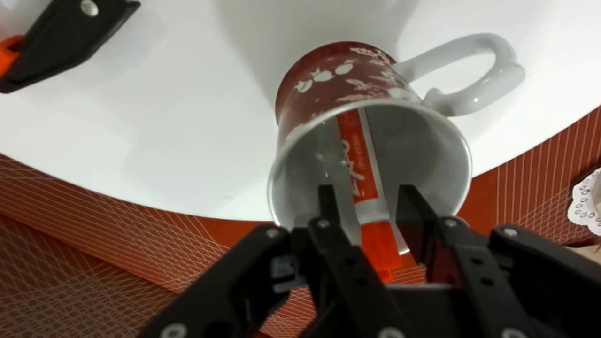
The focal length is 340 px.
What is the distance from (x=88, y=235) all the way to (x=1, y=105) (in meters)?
0.510

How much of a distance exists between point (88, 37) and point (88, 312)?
24.70 inches

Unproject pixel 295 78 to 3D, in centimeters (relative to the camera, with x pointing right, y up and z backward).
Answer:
(-0.5, 5.5, -20.5)

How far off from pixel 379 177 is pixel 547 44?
148 mm

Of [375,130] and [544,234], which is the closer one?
[375,130]

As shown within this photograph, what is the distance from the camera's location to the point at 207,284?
9.4 cm

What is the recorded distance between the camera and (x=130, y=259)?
0.700 meters

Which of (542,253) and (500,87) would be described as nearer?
(542,253)

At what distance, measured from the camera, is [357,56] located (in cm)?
19.1

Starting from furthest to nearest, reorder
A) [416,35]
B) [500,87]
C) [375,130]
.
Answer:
[375,130], [416,35], [500,87]

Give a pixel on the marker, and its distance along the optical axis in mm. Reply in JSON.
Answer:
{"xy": [360, 155], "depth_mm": 183}

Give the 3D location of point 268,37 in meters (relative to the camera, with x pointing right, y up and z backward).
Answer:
(-0.021, 0.080, -0.207)

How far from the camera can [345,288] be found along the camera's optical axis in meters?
0.086

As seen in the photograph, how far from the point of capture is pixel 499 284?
8.8 centimetres

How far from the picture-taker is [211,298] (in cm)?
8.9

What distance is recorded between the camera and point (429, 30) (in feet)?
0.690

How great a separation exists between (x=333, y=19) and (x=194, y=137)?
0.122 m

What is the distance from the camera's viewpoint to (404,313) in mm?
86
